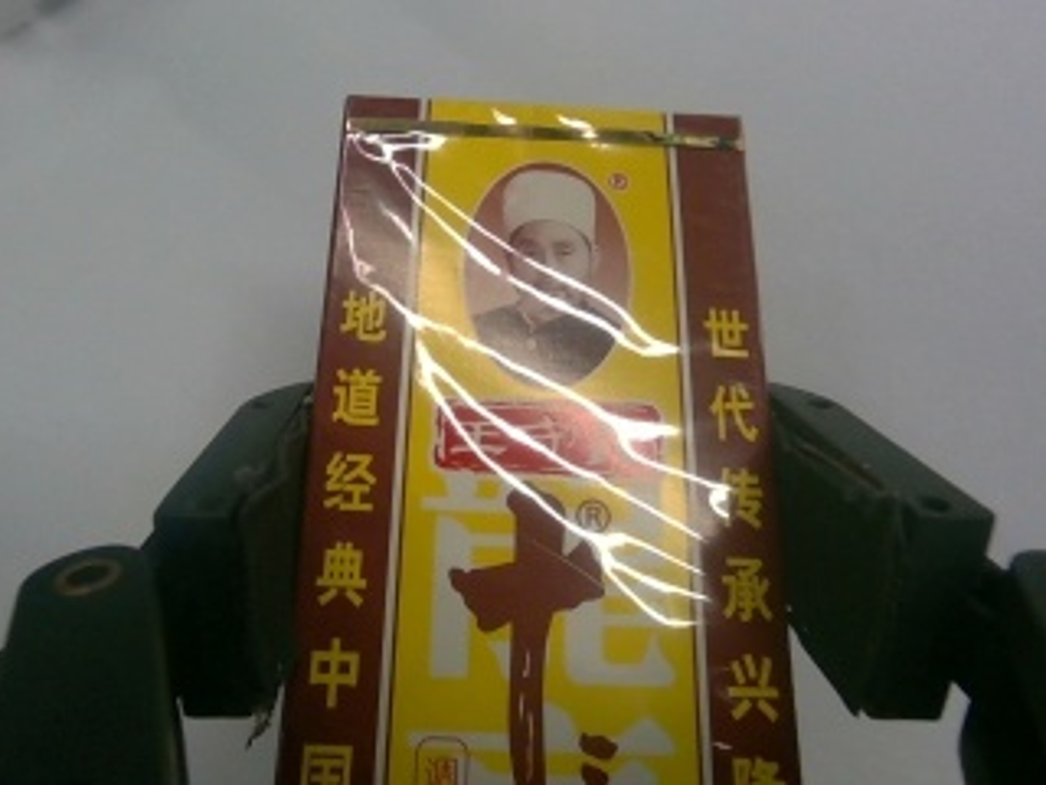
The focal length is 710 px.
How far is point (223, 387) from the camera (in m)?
0.160
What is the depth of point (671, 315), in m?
0.091
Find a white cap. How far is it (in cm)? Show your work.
Location: (550, 194)
Edge pixels: (505, 206), (593, 206)
Apparent size = 593 - 505 = 88 px
Physical size ≈ 1.2 cm
Depth = focal length × physical size / apparent size = 710 × 1.2 / 88 = 9.7 cm
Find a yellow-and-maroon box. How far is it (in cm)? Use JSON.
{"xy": [544, 639], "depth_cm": 7.8}
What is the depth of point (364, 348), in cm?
8.9
